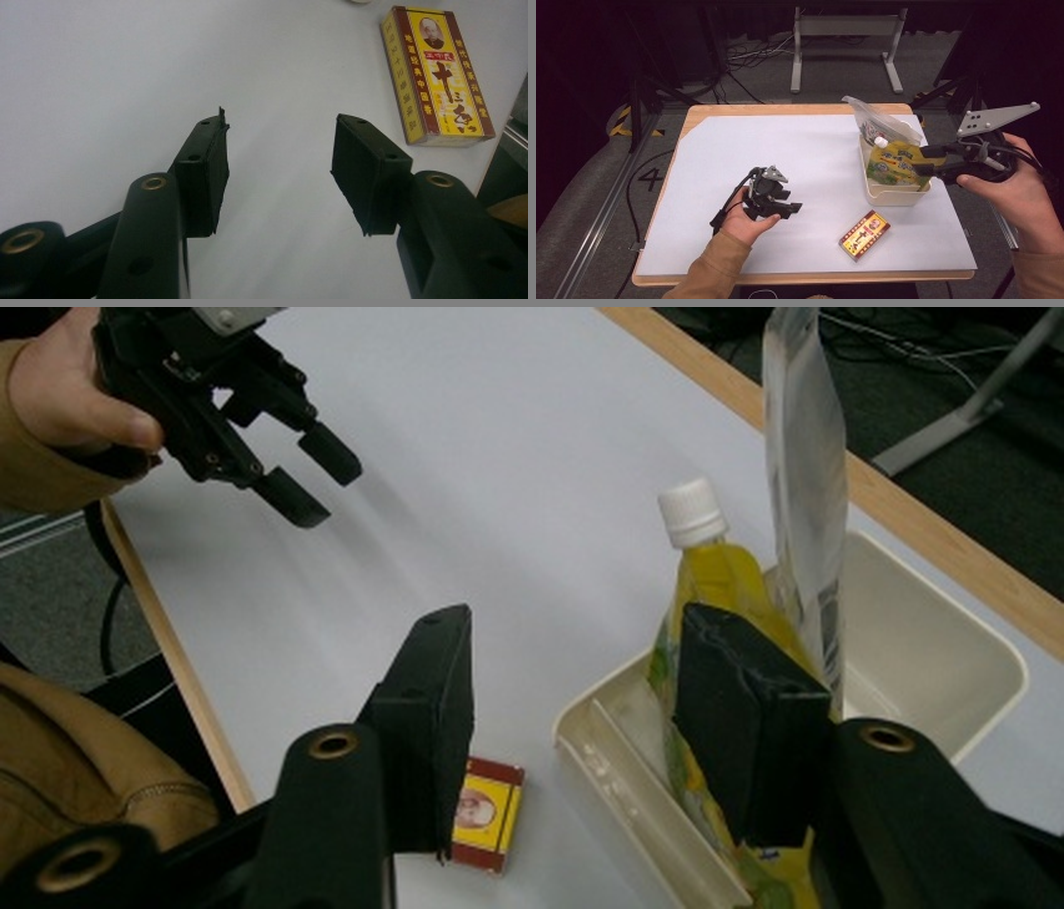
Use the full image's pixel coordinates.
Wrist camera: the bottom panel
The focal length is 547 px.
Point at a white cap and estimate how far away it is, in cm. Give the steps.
Pixel: (692, 506)
Opposite edges: (682, 482), (701, 542)
Apparent size = sqrt((701 - 682)^2 + (542 - 482)^2) = 63 px
True size ≈ 2.2 cm
Distance = focal length * true size / apparent size = 547 * 2.2 / 63 = 19.1 cm
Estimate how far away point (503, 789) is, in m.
0.32
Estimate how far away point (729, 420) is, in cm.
51.7
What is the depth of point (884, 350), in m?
1.69
